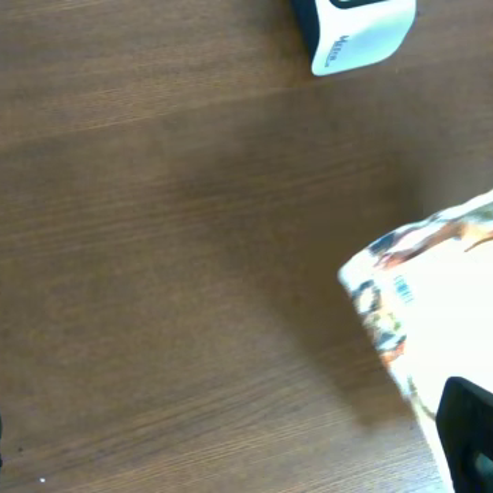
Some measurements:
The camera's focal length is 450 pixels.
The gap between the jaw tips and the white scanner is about 369 millimetres.
